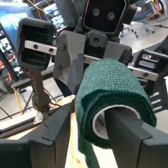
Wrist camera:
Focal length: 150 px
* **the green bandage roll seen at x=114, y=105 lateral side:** Right
